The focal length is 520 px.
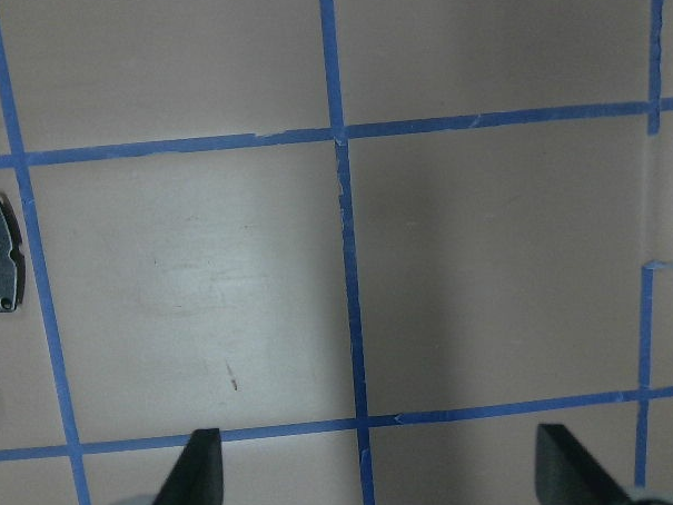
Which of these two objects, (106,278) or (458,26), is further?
(106,278)

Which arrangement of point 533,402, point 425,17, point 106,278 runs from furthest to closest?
point 533,402 > point 106,278 > point 425,17

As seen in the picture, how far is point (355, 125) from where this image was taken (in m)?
0.390

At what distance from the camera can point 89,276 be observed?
404 mm

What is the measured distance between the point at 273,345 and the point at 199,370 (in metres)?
0.064

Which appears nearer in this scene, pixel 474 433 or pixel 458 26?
pixel 458 26

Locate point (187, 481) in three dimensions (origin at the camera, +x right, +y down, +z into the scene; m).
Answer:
(-0.034, 0.052, 0.116)

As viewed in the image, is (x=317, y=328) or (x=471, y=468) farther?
(x=471, y=468)

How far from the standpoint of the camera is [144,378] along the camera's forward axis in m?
0.421

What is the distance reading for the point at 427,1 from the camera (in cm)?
37.6

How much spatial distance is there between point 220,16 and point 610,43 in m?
0.289

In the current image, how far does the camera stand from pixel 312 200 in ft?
1.310

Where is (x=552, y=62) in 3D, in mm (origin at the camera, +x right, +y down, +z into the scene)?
(162, -142, 386)

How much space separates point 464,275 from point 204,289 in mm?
208

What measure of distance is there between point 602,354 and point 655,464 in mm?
120

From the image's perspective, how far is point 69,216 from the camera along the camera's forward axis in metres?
0.394

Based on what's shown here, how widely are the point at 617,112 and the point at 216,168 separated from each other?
31.0cm

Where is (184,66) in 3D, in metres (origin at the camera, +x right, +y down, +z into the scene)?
(-0.112, -0.137, 0.377)

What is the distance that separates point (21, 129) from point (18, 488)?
0.983 ft

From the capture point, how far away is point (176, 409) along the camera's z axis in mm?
428

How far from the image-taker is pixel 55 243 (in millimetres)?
398

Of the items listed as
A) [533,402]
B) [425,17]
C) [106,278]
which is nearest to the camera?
[425,17]

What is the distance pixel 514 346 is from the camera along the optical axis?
42.8 centimetres
